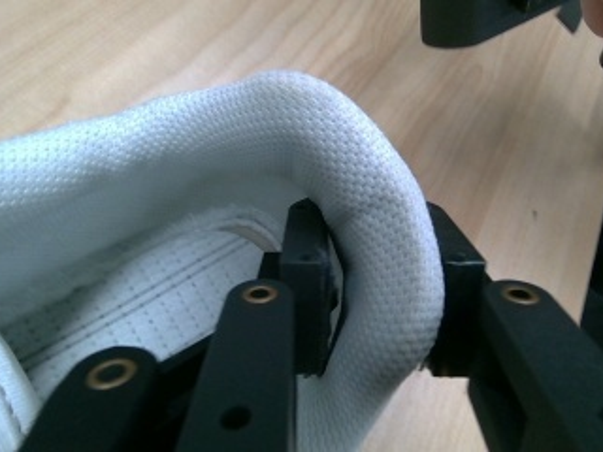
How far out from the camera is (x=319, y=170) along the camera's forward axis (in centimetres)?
8.5

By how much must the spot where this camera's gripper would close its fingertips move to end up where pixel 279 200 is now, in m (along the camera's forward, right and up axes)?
(0.009, -0.022, 0.009)

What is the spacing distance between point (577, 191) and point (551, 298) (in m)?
0.23

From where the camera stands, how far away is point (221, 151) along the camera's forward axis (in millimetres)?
100

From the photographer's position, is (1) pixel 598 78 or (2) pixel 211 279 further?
(1) pixel 598 78

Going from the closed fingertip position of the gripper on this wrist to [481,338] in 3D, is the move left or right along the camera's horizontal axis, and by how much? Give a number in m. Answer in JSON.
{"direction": "right", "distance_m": 0.018}

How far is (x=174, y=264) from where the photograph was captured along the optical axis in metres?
0.14

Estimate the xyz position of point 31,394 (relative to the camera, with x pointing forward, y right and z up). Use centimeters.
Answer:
(9.9, -6.4, -4.0)

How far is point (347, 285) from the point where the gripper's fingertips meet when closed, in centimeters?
2.7

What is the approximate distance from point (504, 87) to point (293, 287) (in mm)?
242

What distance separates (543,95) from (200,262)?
0.845 ft

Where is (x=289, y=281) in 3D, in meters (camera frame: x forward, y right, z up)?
(0.076, -0.002, -0.010)

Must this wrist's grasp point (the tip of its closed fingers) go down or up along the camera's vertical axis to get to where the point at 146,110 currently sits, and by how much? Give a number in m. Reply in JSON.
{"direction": "up", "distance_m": 0.031}

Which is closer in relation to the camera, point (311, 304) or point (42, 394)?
point (311, 304)

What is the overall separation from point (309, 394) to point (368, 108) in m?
0.15

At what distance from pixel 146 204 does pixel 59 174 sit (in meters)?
0.03

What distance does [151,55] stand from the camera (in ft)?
0.55

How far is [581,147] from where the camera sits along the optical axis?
0.27 m

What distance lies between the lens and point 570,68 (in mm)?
292

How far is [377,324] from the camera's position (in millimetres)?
78

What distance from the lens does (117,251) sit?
0.12 metres

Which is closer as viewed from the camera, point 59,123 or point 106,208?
point 106,208

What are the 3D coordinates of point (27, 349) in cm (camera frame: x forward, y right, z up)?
(10.8, -7.0, -3.2)

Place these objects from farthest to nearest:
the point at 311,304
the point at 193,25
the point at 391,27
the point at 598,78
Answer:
the point at 598,78, the point at 391,27, the point at 193,25, the point at 311,304

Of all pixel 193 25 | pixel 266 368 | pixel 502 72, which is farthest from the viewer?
pixel 502 72

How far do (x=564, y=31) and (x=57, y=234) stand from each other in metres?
0.37

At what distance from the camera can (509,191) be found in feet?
0.75
